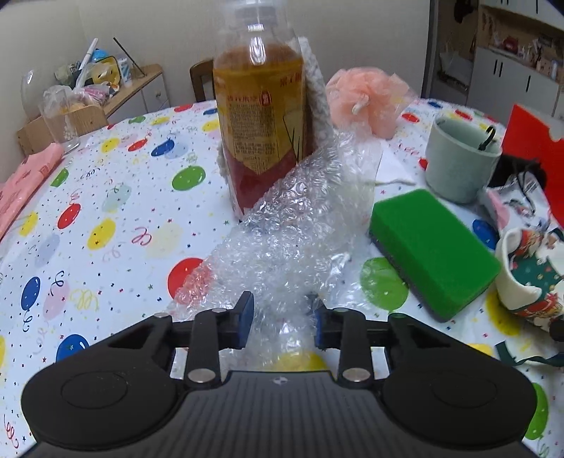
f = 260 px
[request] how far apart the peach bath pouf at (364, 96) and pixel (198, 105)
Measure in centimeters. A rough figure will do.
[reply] Approximately 35 centimeters
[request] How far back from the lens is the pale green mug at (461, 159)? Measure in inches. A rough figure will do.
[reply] Approximately 8 inches
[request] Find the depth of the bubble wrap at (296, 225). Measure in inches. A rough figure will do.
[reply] Approximately 6 inches
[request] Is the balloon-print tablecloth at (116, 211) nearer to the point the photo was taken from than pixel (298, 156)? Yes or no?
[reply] No
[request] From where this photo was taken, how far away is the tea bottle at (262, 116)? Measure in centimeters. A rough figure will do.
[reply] Approximately 15 centimeters
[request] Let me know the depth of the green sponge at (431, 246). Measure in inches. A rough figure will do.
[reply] Approximately 7 inches
